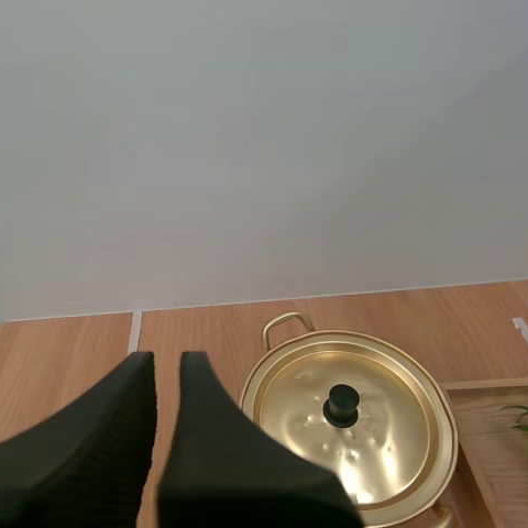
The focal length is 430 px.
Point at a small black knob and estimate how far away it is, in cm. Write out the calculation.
Position in the image: (340, 407)
Opposite edges: (339, 427), (342, 384)
Size in pixels = sqrt((342 - 339)^2 + (427 - 384)^2) = 43 px
True size: about 3.4 cm
Distance = focal length * true size / size in pixels = 430 * 3.4 / 43 = 34.0 cm
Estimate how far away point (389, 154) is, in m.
0.41
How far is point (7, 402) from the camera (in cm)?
48.5
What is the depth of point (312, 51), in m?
0.34
